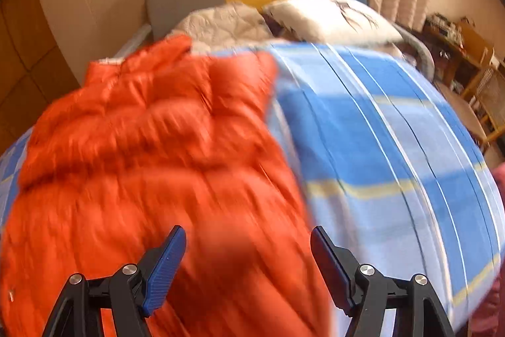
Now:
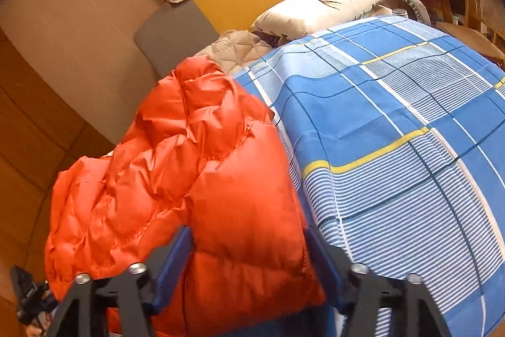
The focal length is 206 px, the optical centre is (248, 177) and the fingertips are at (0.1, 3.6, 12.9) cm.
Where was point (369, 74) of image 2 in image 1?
[378, 112]
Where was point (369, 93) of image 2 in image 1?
[376, 131]
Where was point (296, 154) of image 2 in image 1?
[304, 166]
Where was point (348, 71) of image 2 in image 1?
[361, 101]
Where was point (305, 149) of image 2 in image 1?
[316, 165]
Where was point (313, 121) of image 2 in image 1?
[326, 139]
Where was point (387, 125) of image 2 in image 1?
[386, 166]
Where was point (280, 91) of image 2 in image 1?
[294, 96]
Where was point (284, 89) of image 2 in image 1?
[300, 96]
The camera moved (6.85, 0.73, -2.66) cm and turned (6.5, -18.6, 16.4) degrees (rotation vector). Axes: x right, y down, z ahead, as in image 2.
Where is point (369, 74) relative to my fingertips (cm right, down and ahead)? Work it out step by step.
In image 1: (378, 112)
Lens distortion: large, but it has little effect on this depth
With the camera's turn undone = (378, 112) rotated by (-6.5, 18.6, -16.4) degrees = (459, 68)
Disparity in x = 459 - 369 = 90 px
Pixels from centre = 459 - 248 = 211 px
Depth = (focal length × move right - pixels from centre × move ahead) / disparity = (206 × 6.85 - 211 × (-2.66)) / 90 = (1411.1 - (-561.26)) / 90 = 1972.36 / 90 = 21.9 cm
Right of the camera ≈ 16.6 cm
Down from the camera ≈ -14.2 cm
From the fingertips = (right, down, depth) - fingertips = (16.6, -14.2, 21.9) - (0.1, 3.6, 12.9) = (16.5, -17.8, 9.0) cm
If I closed now, would that point be between the fingertips? no
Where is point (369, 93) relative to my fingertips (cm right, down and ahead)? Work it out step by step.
In image 1: (376, 131)
Lens distortion: large, but it has little effect on this depth
With the camera's turn undone = (376, 131) rotated by (-6.5, 18.6, -16.4) degrees = (466, 91)
Disparity in x = 466 - 369 = 97 px
Pixels from centre = 466 - 248 = 218 px
Depth = (focal length × move right - pixels from centre × move ahead) / disparity = (206 × 6.85 - 218 × (-2.66)) / 97 = (1411.1 - (-579.88)) / 97 = 1990.98 / 97 = 20.5 cm
Right of the camera ≈ 14.9 cm
Down from the camera ≈ -10.3 cm
From the fingertips = (right, down, depth) - fingertips = (14.9, -10.3, 20.5) - (0.1, 3.6, 12.9) = (14.8, -13.9, 7.6) cm
If I closed now, would that point be between the fingertips? no
